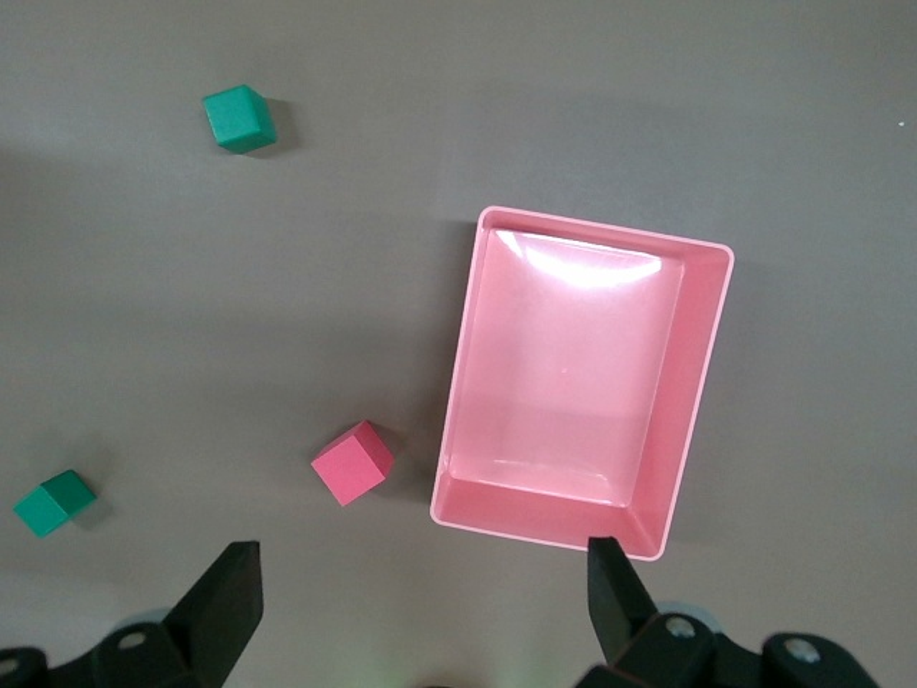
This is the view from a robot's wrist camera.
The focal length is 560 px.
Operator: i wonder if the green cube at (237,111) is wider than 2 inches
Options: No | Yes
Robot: Yes
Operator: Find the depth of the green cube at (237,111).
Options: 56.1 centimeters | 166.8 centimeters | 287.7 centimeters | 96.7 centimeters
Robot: 56.1 centimeters
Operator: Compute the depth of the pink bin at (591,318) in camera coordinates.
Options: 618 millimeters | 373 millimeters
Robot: 618 millimeters
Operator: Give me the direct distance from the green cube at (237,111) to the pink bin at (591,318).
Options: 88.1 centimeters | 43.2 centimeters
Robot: 43.2 centimeters
